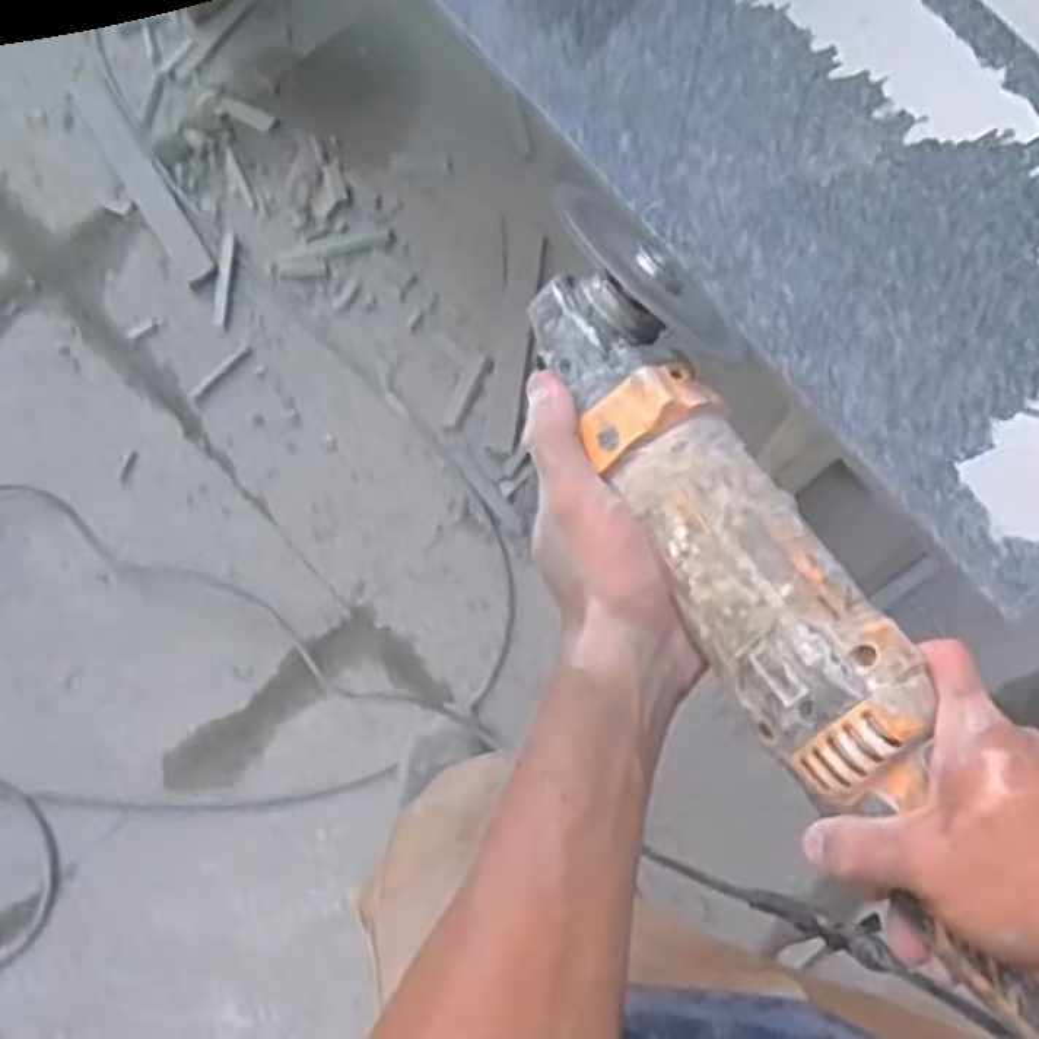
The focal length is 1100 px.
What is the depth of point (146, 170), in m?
1.298
